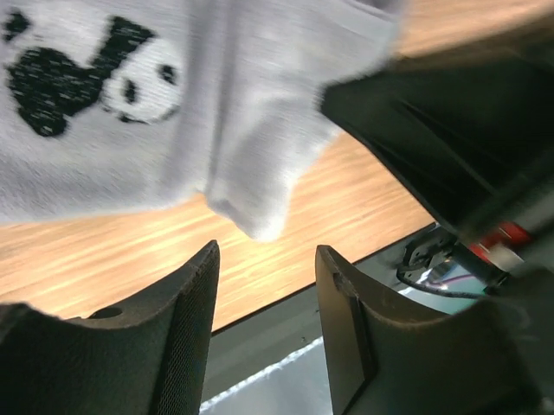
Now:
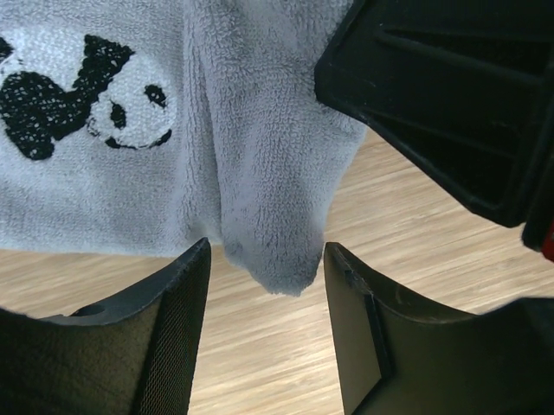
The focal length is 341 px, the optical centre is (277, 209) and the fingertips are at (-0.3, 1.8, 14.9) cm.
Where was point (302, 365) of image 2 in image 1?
[253, 263]
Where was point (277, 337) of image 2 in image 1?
[239, 246]
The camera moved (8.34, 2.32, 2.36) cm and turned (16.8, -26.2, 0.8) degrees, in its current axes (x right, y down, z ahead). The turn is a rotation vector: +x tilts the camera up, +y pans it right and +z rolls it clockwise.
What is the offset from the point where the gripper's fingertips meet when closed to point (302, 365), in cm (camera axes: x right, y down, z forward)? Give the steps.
Same point in image 1: (253, 263)
Lens distortion: small
Corrected for the turn = (253, 263) rotated by (-16.8, 26.2, -0.8) degrees = (425, 384)
Parallax in x = 425 − 302 = 123 px
Pixels from centre = 425 − 277 = 148 px
Depth = (focal length × move right − pixels from centre × move ahead) ÷ parallax = (341 × 8.34 − 148 × 2.36) ÷ 123 = (2843.94 − 349.28) ÷ 123 = 2494.66 ÷ 123 = 20.3 cm
Right of the camera = (x − centre x) × depth ÷ focal length = (302 − 277) × 20.3 ÷ 341 = 1.5 cm
Down from the camera = (y − centre y) × depth ÷ focal length = (365 − 209) × 20.3 ÷ 341 = 9.3 cm
Offset = (right, down, depth) − fingertips = (1.5, 9.3, 20.3) − (-0.3, 1.8, 14.9) = (1.8, 7.5, 5.4) cm
Is that point where the fingertips would close? no
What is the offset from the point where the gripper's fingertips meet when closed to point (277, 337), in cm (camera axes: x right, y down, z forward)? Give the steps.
Same point in image 1: (239, 246)
Lens distortion: small
Corrected for the turn = (239, 246) rotated by (-16.8, 26.2, -0.8) degrees = (406, 361)
Parallax in x = 406 − 277 = 129 px
Pixels from centre = 406 − 277 = 129 px
Depth = (focal length × move right − pixels from centre × move ahead) ÷ parallax = (341 × 8.34 − 129 × 2.36) ÷ 129 = (2843.94 − 304.44) ÷ 129 = 2539.5 ÷ 129 = 19.7 cm
Right of the camera = (x − centre x) × depth ÷ focal length = (277 − 277) × 19.7 ÷ 341 = 0.0 cm
Down from the camera = (y − centre y) × depth ÷ focal length = (337 − 209) × 19.7 ÷ 341 = 7.4 cm
Offset = (right, down, depth) − fingertips = (0.0, 7.4, 19.7) − (-0.3, 1.8, 14.9) = (0.3, 5.6, 4.8) cm
Is that point where the fingertips would close? no
